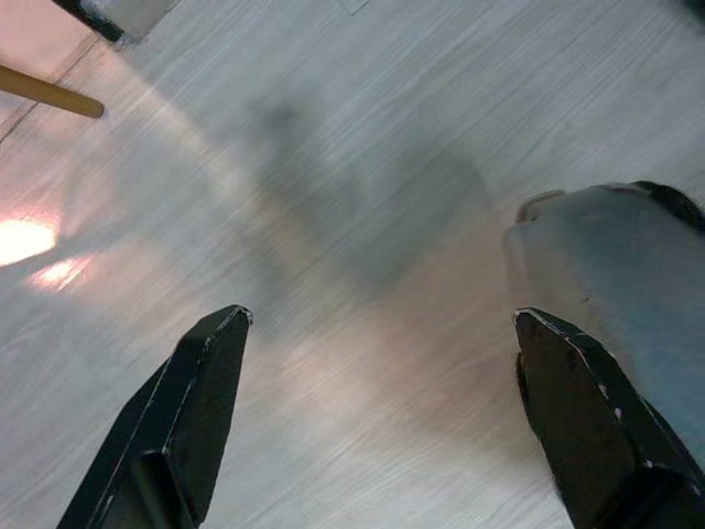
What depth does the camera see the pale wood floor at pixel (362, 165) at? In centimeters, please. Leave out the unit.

49.7

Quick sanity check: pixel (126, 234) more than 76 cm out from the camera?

Nope

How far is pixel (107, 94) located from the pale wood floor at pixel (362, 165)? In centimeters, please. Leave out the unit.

30.6

